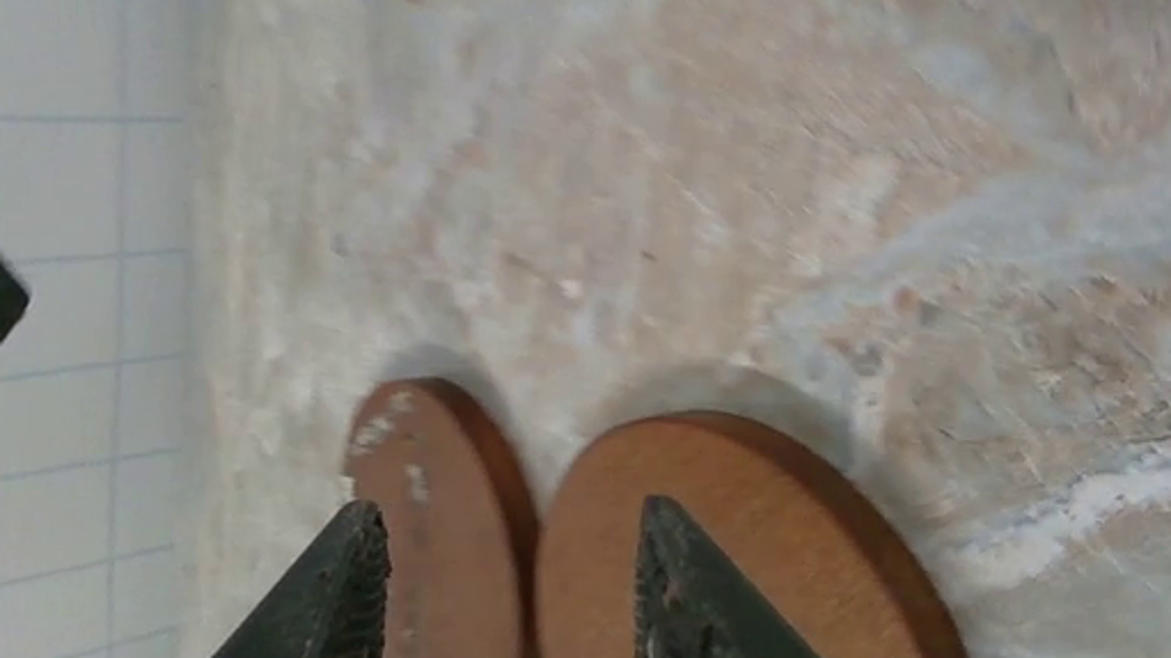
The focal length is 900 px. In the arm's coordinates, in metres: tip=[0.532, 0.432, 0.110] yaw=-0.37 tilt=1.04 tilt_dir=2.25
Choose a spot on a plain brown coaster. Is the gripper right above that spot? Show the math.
Plain brown coaster: pixel (427, 455)
Spot straight below the gripper: (973, 424)
Offset right in the image ~ -0.157 m
Offset up in the image ~ -0.038 m
Image right, in the arm's axes = (cos(yaw), sin(yaw)) = (cos(-0.37), sin(-0.37)) = (0.932, -0.362)
Image up, in the arm's axes = (-sin(yaw), cos(yaw)) = (0.362, 0.932)
Move = offset right * image right + offset up * image up = -0.157 * (0.932, -0.362) + (-0.038) * (0.362, 0.932) = (-0.160, 0.021) m
New position = tip + move = (0.532, 0.432) + (-0.160, 0.021) = (0.372, 0.453) m
Distance to move = sqrt((-0.160)**2 + 0.021**2) = 0.161 m
Lined up (within 0.02 m)? 0.161 >= 0.02, so no
